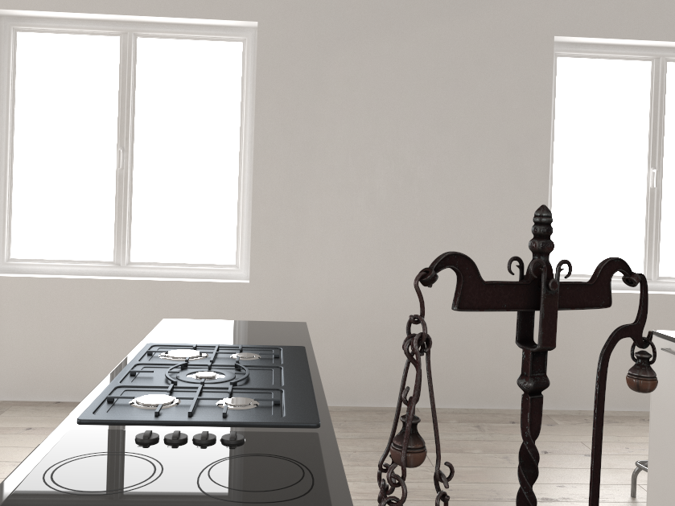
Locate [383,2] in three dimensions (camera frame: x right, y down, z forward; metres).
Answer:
(0.31, -1.71, 4.78)

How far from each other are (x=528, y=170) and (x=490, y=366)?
1.39 metres

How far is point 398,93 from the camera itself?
4.83 meters

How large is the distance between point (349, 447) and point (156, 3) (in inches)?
122

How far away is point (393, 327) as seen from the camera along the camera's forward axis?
494cm

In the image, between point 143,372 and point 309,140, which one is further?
point 309,140

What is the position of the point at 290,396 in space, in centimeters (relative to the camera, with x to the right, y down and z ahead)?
(-11, 35, 176)

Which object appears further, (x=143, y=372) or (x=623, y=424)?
(x=623, y=424)

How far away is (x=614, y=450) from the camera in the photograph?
167 inches

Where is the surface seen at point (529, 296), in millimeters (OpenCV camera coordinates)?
(216, 48, 810)

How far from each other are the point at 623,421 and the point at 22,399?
400cm

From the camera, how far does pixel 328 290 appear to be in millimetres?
4884

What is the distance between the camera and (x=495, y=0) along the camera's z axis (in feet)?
15.9

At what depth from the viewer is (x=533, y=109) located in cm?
492

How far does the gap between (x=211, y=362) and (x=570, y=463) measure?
2.64 meters

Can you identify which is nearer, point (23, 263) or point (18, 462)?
point (18, 462)

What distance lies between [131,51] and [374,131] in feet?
5.80

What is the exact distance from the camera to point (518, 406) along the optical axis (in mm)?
5054

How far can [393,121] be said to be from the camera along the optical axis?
484 cm

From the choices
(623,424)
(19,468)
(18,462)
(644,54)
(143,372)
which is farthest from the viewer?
(644,54)

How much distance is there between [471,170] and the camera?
193 inches

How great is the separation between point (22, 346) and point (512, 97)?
12.2 feet

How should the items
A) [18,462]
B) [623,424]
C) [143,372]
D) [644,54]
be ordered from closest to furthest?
1. [143,372]
2. [18,462]
3. [623,424]
4. [644,54]
